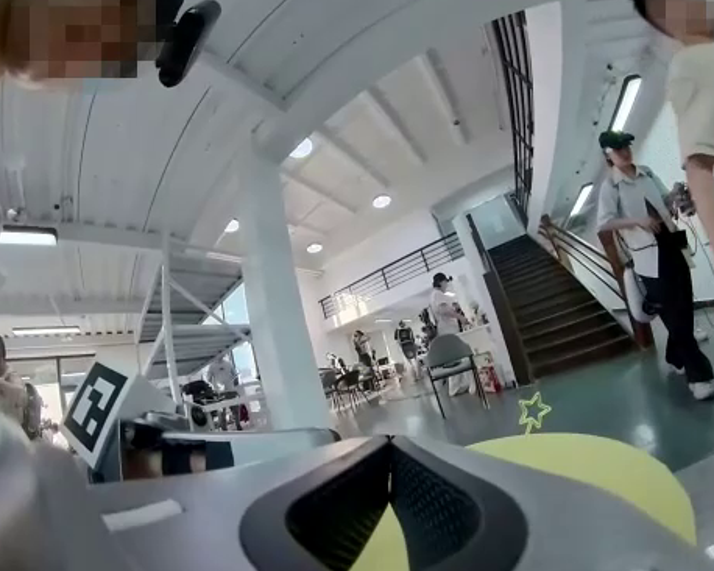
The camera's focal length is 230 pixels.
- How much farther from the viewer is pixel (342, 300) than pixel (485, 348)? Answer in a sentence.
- The depth of pixel (342, 300) minus the depth of pixel (485, 348) comes out to 5.43 meters.
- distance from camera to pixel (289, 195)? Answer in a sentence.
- Seen from the camera, pixel (289, 195) lies at a depth of 6.76 meters.
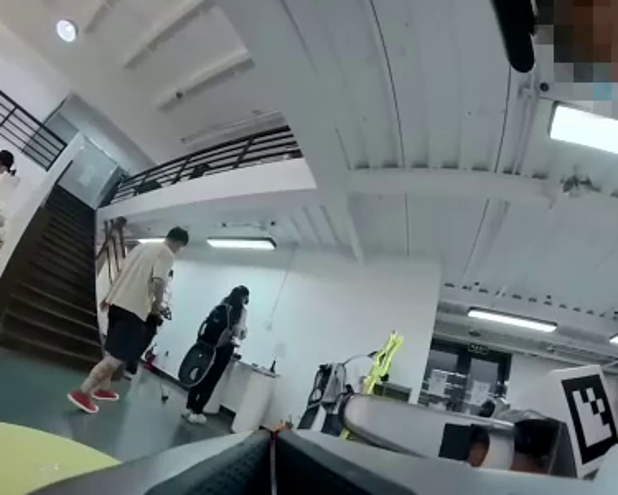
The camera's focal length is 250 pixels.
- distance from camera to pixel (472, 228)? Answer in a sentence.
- Seen from the camera, pixel (472, 228) lies at a depth of 2.31 meters.
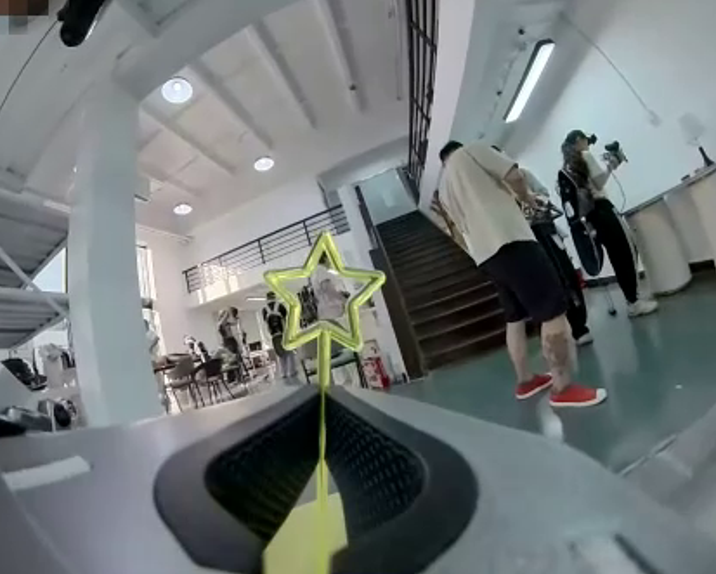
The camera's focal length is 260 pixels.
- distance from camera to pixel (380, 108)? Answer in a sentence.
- Seen from the camera, pixel (380, 108) lies at a depth of 6.51 meters.
